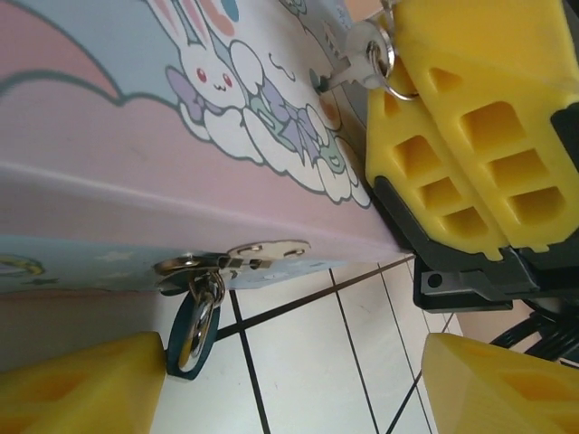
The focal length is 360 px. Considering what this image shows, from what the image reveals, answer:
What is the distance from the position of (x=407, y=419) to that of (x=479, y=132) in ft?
0.846

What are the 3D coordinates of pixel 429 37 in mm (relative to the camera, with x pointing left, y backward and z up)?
(-29, -72, 37)

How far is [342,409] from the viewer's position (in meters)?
0.197

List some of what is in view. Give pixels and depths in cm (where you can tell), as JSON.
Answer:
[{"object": "hasp", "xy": [237, 258]}, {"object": "table", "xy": [298, 344], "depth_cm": 18.3}, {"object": "key", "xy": [355, 66], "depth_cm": 8.3}, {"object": "ring", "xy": [391, 68]}, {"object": "padlock", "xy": [194, 328], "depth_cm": 8.4}, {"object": "box", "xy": [109, 136]}]

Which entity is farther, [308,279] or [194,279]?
[308,279]

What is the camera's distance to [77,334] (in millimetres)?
97

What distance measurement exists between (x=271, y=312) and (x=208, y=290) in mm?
95

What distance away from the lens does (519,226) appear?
3.42 inches

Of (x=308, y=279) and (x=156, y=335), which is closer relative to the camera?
(x=156, y=335)

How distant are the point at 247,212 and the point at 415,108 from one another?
5.0cm

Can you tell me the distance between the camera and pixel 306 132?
0.264 feet

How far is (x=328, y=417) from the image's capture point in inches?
7.24

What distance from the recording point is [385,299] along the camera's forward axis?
0.311 meters

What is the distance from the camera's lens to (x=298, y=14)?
103mm

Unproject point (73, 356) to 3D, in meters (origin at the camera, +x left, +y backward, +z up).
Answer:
(0.046, -0.076, -0.030)

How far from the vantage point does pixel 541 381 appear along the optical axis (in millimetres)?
70

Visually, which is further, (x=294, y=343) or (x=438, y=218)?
(x=294, y=343)

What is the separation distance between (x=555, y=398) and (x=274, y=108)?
78mm
